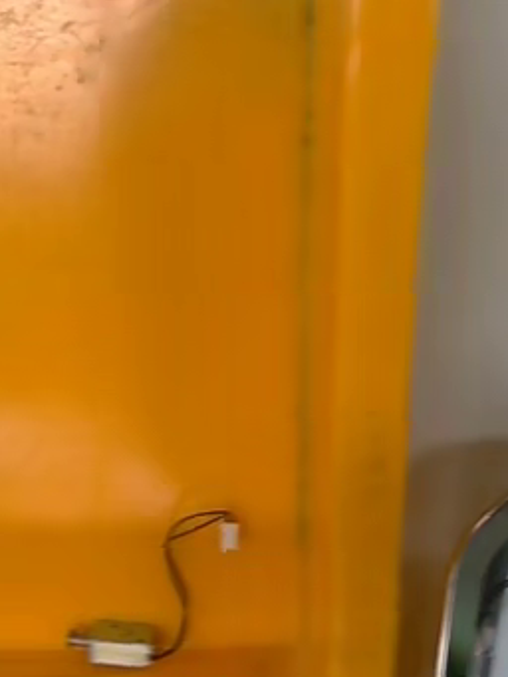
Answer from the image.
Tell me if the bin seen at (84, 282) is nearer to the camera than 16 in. yes
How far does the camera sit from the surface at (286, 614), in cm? The surface at (286, 614) sits about 26.6 cm away.
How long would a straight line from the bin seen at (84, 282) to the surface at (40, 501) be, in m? Close to 0.075 m.
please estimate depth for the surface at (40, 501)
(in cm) 25.4 cm or so.
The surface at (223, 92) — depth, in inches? Depth: 8.4 in.
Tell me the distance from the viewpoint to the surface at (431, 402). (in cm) Close to 24.2 cm.
